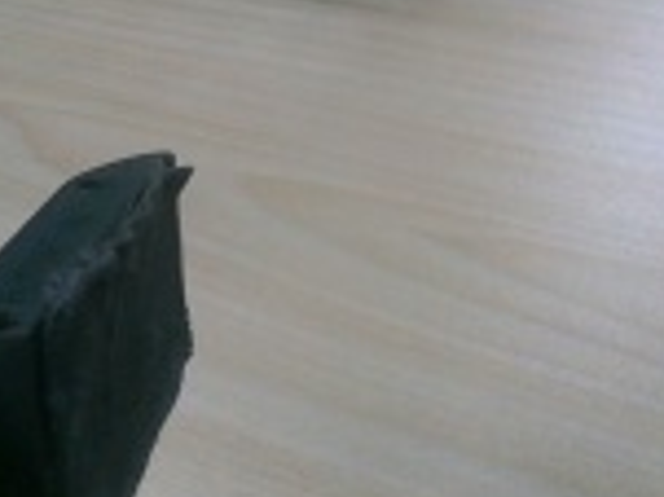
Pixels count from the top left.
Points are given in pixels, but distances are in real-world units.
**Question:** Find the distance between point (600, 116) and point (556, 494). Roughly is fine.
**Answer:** around 4 in

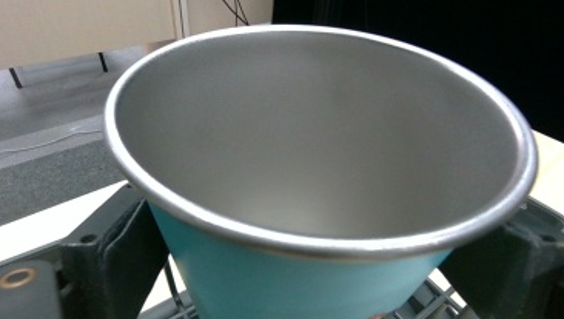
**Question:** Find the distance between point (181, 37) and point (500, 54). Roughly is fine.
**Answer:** around 45 in

